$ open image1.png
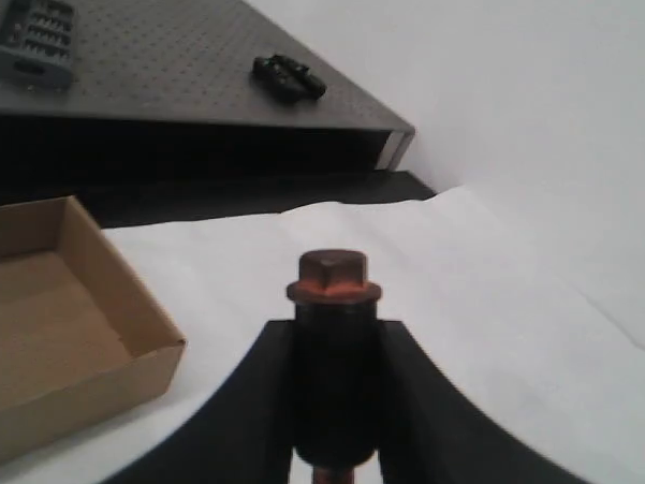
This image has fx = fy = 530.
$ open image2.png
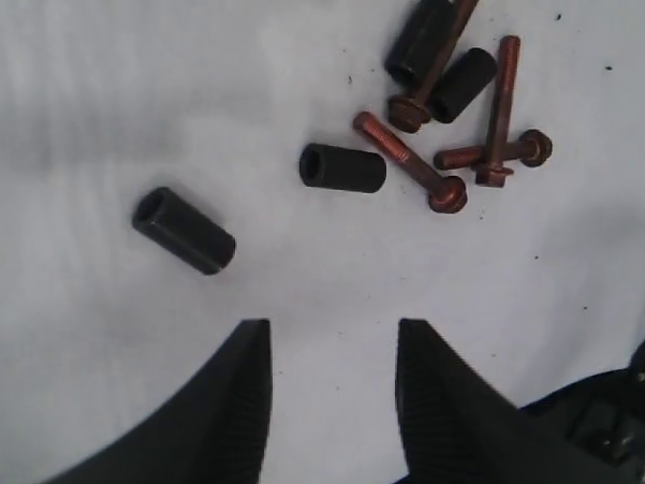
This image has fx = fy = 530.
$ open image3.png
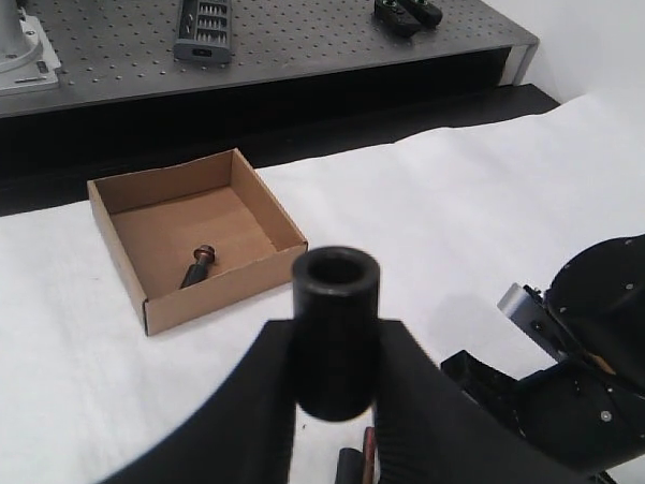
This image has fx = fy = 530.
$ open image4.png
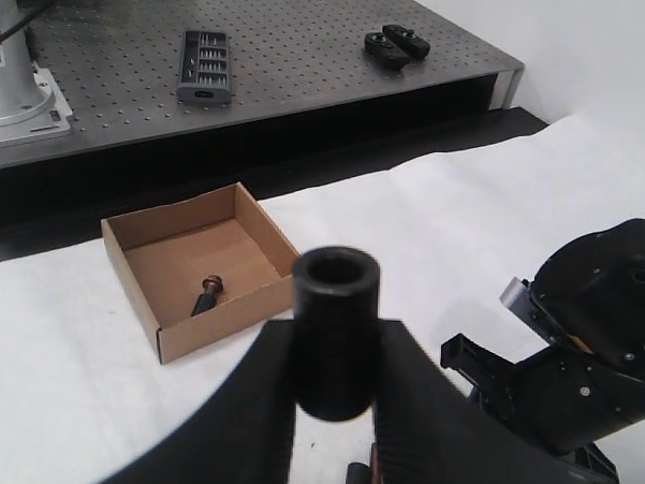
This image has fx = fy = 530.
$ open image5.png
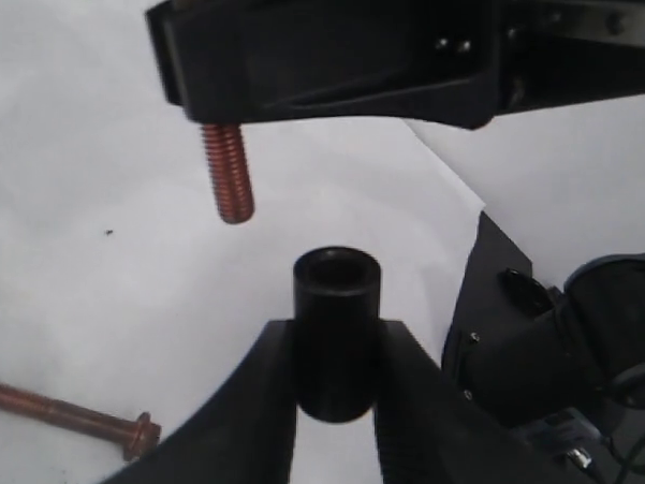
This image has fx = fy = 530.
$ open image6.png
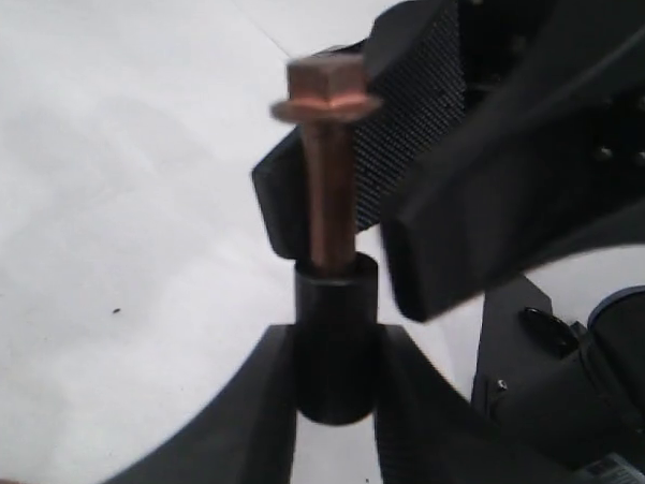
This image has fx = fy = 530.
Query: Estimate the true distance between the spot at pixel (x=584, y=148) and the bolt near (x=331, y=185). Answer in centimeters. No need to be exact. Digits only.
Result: 6
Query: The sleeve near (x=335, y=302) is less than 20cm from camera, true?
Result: Yes.
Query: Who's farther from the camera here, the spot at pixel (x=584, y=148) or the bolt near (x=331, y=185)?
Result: spot at pixel (x=584, y=148)
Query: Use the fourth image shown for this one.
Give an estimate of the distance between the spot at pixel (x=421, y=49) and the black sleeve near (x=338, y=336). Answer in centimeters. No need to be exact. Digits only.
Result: 83
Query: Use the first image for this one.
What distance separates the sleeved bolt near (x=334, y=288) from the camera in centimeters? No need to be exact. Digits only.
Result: 11
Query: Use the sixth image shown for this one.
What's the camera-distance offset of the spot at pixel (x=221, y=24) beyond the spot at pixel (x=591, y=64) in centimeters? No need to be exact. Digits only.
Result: 54
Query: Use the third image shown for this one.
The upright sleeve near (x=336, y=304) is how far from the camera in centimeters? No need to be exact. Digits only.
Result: 10
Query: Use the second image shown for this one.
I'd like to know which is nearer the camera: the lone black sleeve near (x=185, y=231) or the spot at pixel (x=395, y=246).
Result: lone black sleeve near (x=185, y=231)
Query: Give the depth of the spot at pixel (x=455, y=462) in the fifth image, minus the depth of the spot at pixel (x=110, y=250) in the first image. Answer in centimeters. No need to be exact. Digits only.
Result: -29
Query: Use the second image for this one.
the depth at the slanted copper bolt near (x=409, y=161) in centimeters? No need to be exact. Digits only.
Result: 23
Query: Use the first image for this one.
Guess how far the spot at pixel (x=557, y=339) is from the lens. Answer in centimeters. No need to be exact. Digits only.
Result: 60
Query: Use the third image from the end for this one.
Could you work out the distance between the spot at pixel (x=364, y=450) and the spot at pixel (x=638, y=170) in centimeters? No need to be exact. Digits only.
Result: 63
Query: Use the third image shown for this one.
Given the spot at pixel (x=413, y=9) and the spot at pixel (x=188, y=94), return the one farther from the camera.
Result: spot at pixel (x=413, y=9)
